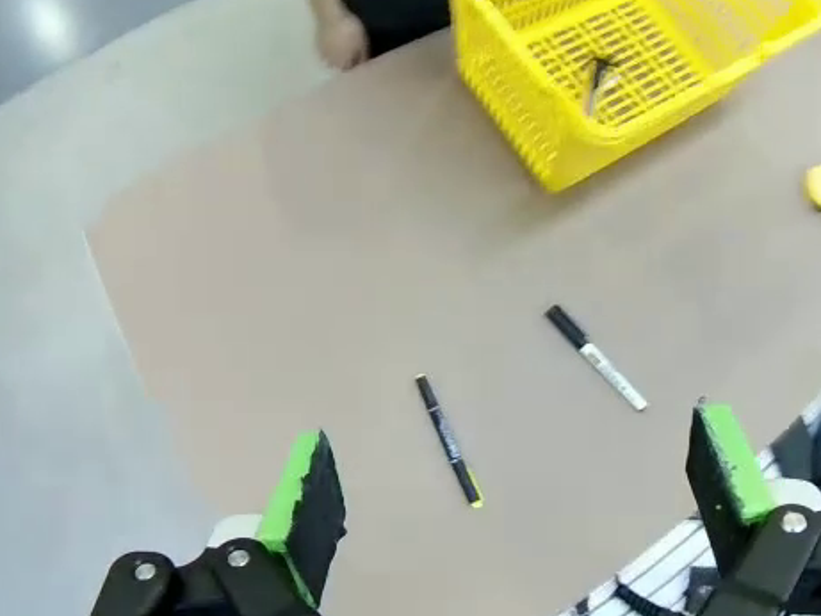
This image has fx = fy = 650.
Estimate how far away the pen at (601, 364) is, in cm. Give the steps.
Physical span ≈ 13.7 cm
Edges: (550, 307), (642, 409)
Span in the image = √((642 - 550)² + (409 - 307)²) = 137 px
Distance = focal length · physical span / span in the image = 650 · 13.7 / 137 = 65.0 cm
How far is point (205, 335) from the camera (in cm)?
57.9
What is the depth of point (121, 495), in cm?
126.2
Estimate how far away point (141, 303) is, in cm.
58.1
